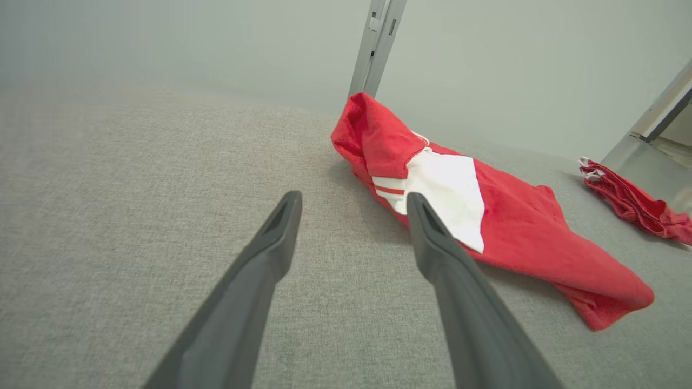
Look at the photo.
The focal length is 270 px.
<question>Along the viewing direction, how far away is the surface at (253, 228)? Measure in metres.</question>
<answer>0.208</answer>
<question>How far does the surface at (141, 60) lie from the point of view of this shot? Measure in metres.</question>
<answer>0.621</answer>
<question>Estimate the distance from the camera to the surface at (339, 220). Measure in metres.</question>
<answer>0.236</answer>
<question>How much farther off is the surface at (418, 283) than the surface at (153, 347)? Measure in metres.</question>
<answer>0.069</answer>
